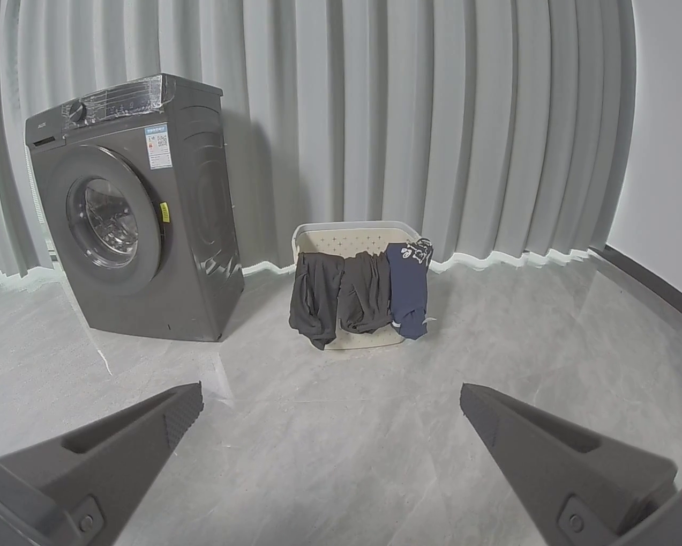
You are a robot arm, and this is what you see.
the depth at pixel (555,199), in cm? 126.7 centimeters
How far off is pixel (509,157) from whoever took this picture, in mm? 1165 millimeters
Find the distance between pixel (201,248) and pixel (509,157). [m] 1.380 meters
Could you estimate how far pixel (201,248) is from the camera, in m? 0.785 meters
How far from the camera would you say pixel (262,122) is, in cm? 102.9 centimeters
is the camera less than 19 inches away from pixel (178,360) no
